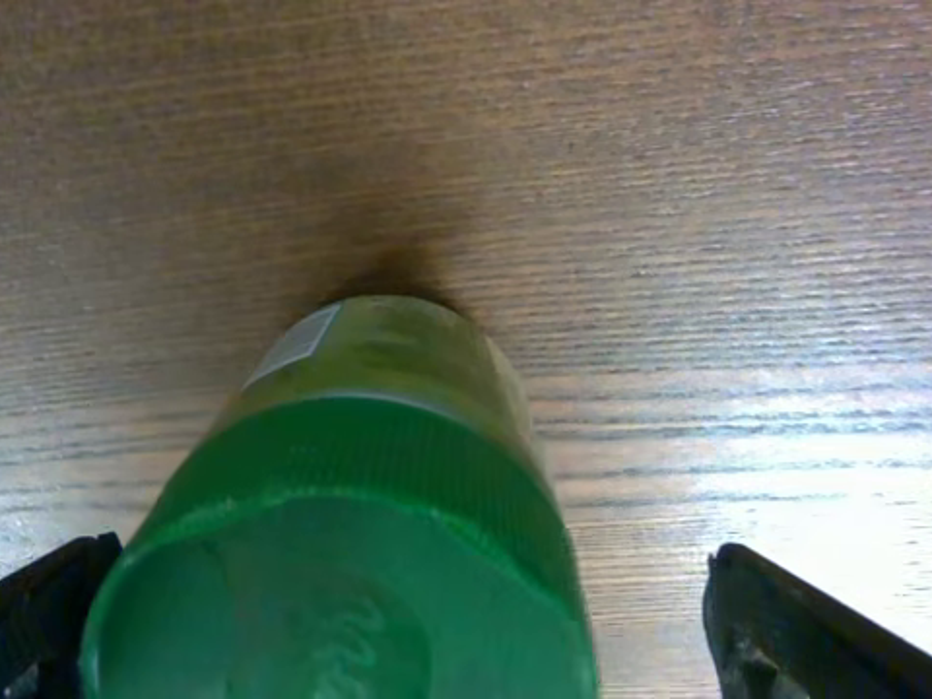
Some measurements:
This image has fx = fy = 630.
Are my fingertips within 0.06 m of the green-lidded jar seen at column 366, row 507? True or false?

True

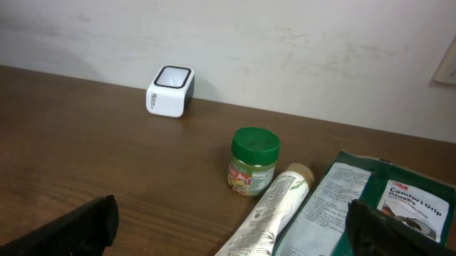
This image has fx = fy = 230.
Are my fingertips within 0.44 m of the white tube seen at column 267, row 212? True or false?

True

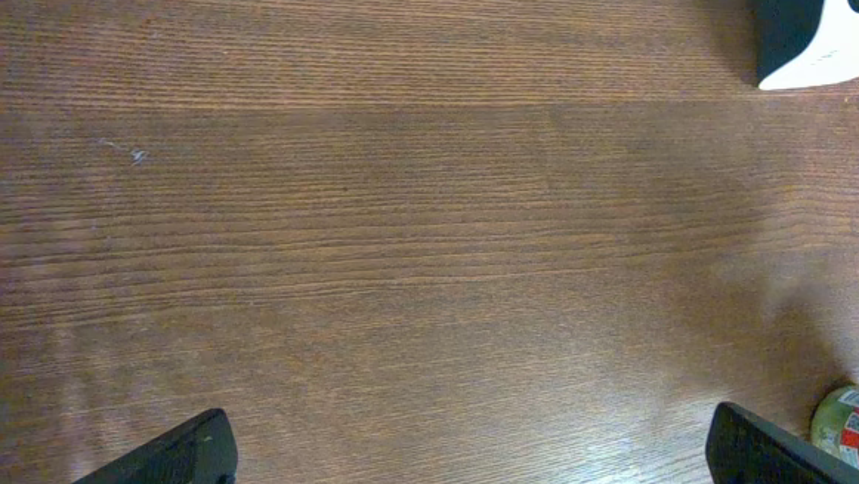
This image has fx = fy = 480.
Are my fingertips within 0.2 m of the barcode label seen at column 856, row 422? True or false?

False

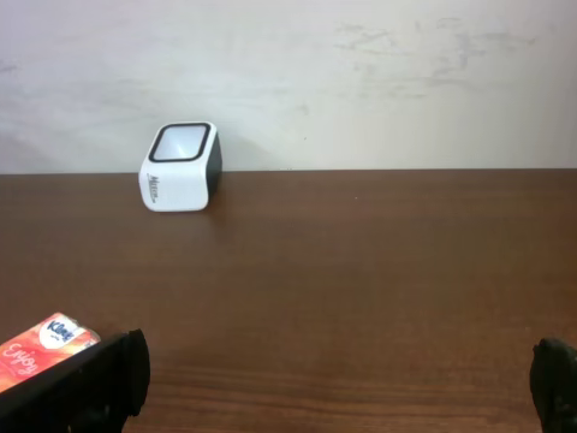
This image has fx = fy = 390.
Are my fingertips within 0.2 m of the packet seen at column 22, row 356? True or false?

False

